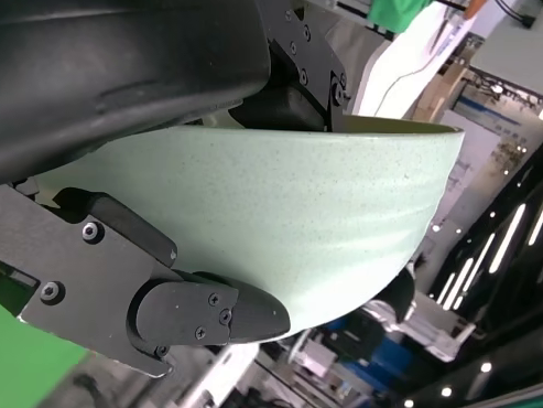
Query: What's the as-the-crow-flies distance from the spot at pixel (535,117) to the spot at pixel (268,384)?
[1] 1935 centimetres
[2] 451 centimetres
[3] 4009 centimetres
[4] 934 centimetres
Result: [2]
Query: What's the as-the-crow-flies distance from the spot at pixel (339,225) to the spot at pixel (83,78)?
[1] 6 centimetres
[2] 9 centimetres
Result: [2]
Query: What's the as-the-crow-flies distance from the spot at pixel (447,236) to the spot at pixel (181,181)?
[1] 1245 centimetres
[2] 636 centimetres
Result: [2]
